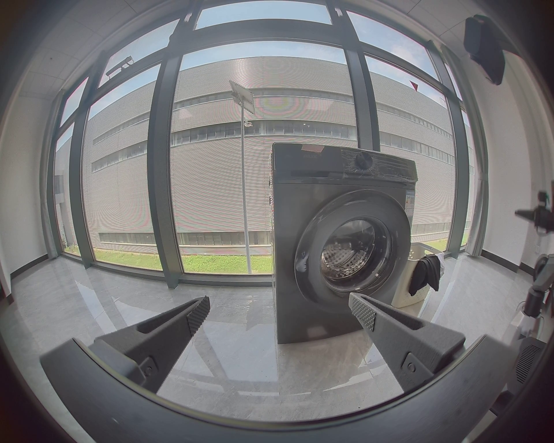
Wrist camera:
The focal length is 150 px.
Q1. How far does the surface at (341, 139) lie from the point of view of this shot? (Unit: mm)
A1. 942 millimeters

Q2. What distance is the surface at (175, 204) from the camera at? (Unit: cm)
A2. 101.1 centimeters

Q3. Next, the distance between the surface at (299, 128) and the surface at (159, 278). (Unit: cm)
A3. 163.5 centimeters

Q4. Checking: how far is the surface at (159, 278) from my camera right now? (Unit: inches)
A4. 41.3 inches

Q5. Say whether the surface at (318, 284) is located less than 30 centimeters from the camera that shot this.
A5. No

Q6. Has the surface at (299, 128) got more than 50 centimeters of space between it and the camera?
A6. Yes

